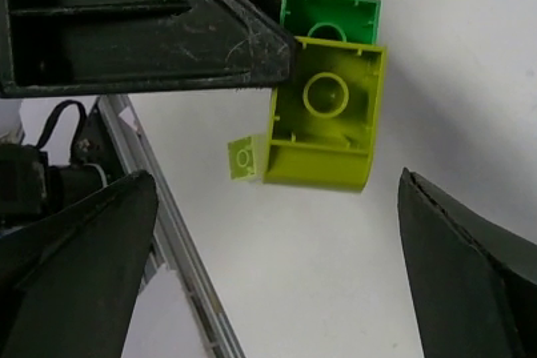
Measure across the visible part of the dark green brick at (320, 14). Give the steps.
True size ≈ 3.1 cm
Edge pixels: (281, 10), (378, 22)
Size in pixels = √((378 - 281)² + (22 - 10)²) = 98 px
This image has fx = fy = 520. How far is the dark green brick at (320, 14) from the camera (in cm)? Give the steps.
Distance = focal length · true size / size in pixels = 520 · 3.1 / 98 = 16.4 cm
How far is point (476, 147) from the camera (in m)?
0.29
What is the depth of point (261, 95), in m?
0.42
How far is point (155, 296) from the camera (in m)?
0.51
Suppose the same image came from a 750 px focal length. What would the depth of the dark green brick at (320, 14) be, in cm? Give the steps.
Distance = focal length · true size / size in pixels = 750 · 3.1 / 98 = 23.7 cm
